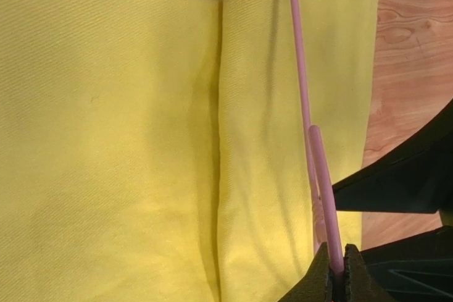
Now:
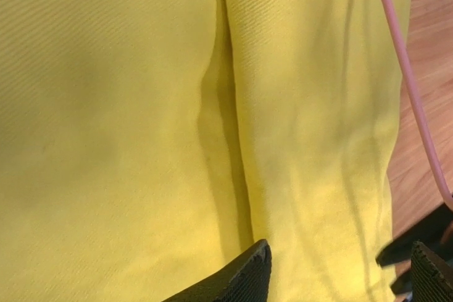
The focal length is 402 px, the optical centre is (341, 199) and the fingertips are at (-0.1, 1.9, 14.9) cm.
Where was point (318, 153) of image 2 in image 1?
[281, 140]
